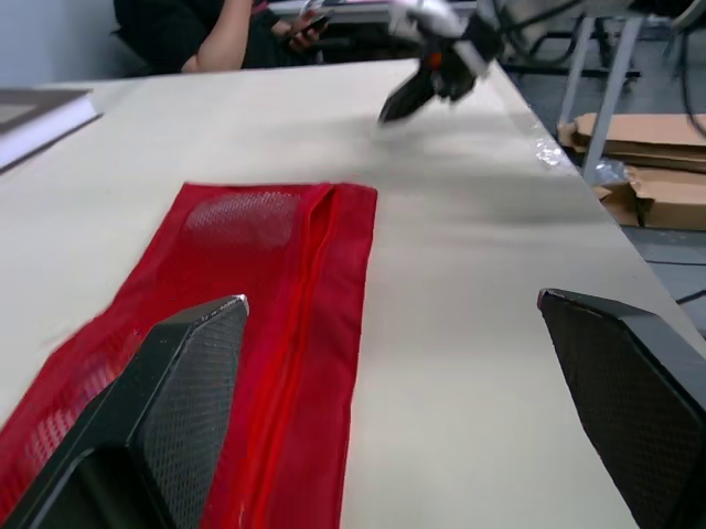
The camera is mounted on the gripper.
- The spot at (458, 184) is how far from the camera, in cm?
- Approximately 36.0 cm
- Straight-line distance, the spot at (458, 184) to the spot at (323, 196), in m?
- Approximately 0.112 m
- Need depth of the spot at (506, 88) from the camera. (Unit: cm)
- Approximately 50.5 cm
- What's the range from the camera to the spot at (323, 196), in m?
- Approximately 0.346 m
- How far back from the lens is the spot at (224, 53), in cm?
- Approximately 87.1 cm
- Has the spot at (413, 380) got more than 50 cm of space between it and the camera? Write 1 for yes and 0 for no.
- 0
